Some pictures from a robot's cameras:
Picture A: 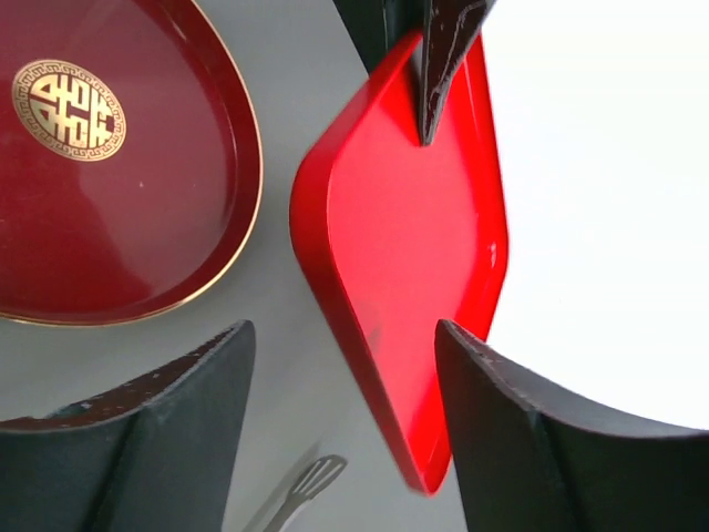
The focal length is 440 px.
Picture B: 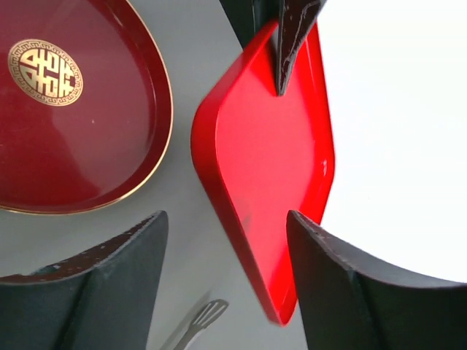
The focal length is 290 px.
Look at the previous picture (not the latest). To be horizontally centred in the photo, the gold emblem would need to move right.
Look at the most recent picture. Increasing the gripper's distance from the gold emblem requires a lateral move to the right.
